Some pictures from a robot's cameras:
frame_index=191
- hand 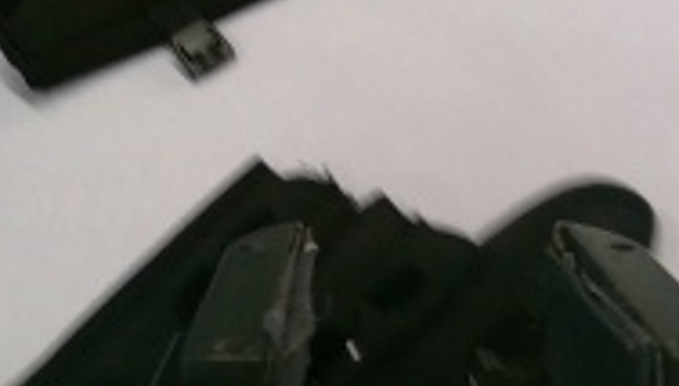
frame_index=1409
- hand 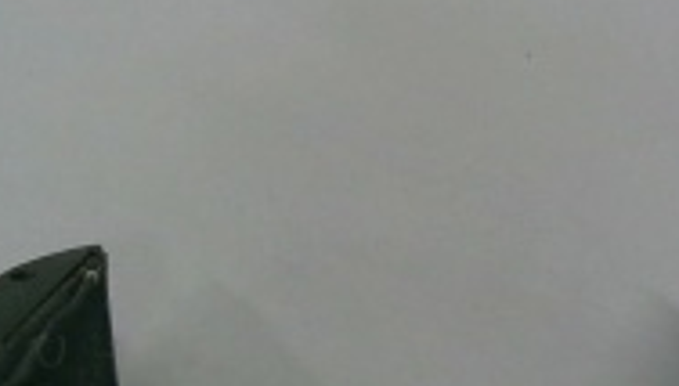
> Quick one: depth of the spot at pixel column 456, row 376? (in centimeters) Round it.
11 centimetres
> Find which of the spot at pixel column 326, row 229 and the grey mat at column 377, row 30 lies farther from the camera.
the grey mat at column 377, row 30
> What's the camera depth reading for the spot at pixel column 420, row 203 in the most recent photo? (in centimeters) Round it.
12 centimetres
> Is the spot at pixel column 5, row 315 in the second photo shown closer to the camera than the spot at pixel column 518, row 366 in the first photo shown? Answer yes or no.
yes
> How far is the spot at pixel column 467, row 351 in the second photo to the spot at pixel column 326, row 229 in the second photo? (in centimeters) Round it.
3 centimetres
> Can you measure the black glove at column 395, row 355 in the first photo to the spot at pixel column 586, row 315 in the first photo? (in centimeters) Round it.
7 centimetres
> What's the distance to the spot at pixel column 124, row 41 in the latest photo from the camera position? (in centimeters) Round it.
14 centimetres
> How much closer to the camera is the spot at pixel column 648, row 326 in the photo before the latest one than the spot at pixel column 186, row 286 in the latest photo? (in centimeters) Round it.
4 centimetres
